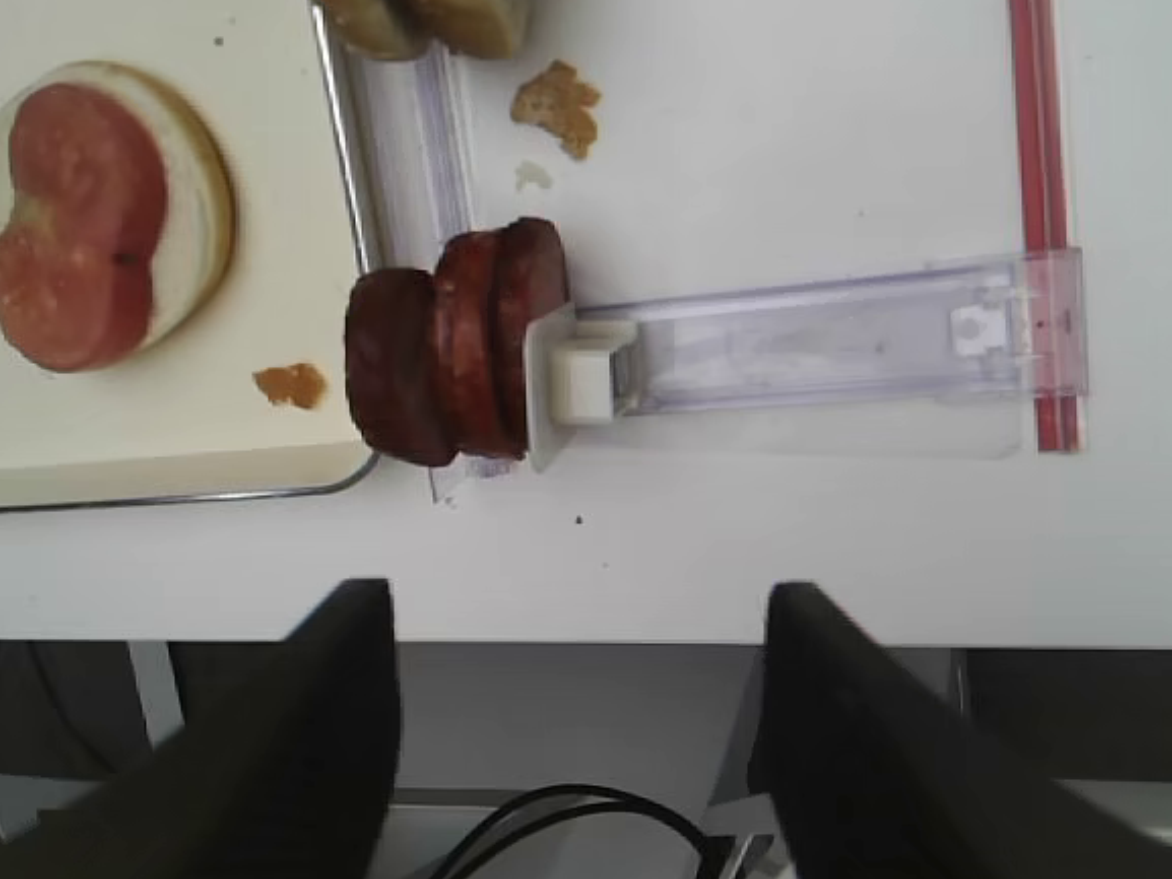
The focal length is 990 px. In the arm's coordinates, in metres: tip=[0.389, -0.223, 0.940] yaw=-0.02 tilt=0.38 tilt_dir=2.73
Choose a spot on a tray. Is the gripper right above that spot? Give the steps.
Tray: pixel (204, 9)
Where the gripper would land: (792, 367)
Error right in the picture ~ -0.186 m
Error up in the picture ~ 0.099 m
Picture right, in the arm's axes = (cos(yaw), sin(yaw)) = (cos(-0.02), sin(-0.02)) = (1.000, -0.020)
Picture up, in the arm's axes = (-sin(yaw), cos(yaw)) = (0.020, 1.000)
Move = error right * picture right + error up * picture up = -0.186 * (1.000, -0.020) + 0.099 * (0.020, 1.000) = (-0.184, 0.103) m
Goal = tip + move = (0.389, -0.223) + (-0.184, 0.103) = (0.205, -0.120) m
Length of the move = sqrt((-0.184)**2 + 0.103**2) = 0.211 m
Lined up (within 0.02 m)? 0.211 >= 0.02, so no
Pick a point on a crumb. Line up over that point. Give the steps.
Crumb: pixel (551, 102)
Where the gripper would land: (792, 367)
Error right in the picture ~ -0.073 m
Error up in the picture ~ 0.072 m
Picture right, in the arm's axes = (cos(yaw), sin(yaw)) = (cos(-0.02), sin(-0.02)) = (1.000, -0.020)
Picture up, in the arm's axes = (-sin(yaw), cos(yaw)) = (0.020, 1.000)
Move = error right * picture right + error up * picture up = -0.073 * (1.000, -0.020) + 0.072 * (0.020, 1.000) = (-0.072, 0.073) m
Goal = tip + move = (0.389, -0.223) + (-0.072, 0.073) = (0.317, -0.150) m
Length of the move = sqrt((-0.072)**2 + 0.073**2) = 0.103 m
Lined up already (within 0.02 m)? 0.103 >= 0.02, so no
